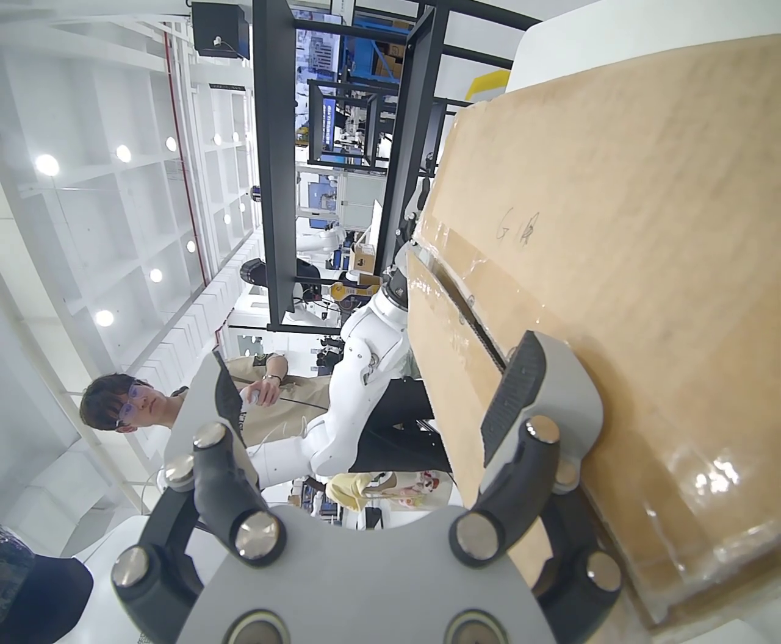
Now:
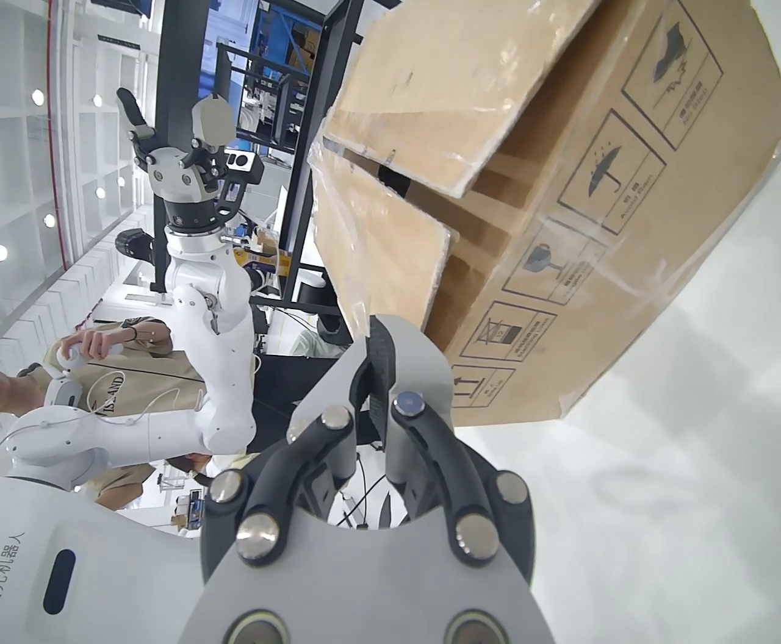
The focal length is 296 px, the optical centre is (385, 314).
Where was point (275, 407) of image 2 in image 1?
[373, 430]
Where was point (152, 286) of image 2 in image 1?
[268, 326]
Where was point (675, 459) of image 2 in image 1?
out of view
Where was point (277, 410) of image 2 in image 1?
[375, 432]
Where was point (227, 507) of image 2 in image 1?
on the gripper
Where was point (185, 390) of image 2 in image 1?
[296, 414]
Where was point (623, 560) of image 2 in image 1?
out of view
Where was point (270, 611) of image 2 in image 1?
on the gripper
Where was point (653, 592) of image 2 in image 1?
out of view
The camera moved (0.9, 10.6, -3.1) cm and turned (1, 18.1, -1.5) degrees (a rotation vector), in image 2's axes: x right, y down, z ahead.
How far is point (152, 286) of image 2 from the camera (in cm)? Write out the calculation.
In image 1: (268, 326)
Lens distortion: small
Without the rotation = (268, 326) rotated by (-1, -18.1, 1.5) degrees = (139, 329)
Shift in y = 329 - 286 = 43 px
Pixels from centre = 329 - 314 = 15 px
Depth = (focal length * move down - pixels from centre * move ahead) / shift = (296 * 10.6 - 15 * (-3.1)) / 43 = (3137.6 - (-46.5)) / 43 = 3184.1 / 43 = 74.0 cm
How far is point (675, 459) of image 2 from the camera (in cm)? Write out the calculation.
In image 1: out of view, so can't triangulate
Depth ~ 17.4 cm
